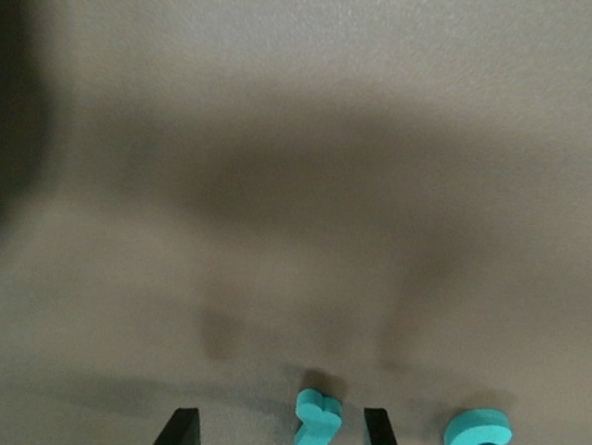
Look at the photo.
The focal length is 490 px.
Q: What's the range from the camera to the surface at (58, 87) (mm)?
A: approx. 135 mm
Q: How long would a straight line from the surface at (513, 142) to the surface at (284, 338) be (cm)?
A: approx. 9.0 cm
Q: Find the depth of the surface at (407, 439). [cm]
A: approx. 16.9 cm
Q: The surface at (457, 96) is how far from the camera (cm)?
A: approx. 13.0 cm
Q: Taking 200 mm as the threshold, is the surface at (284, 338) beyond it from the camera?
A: no
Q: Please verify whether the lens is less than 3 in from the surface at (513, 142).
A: no
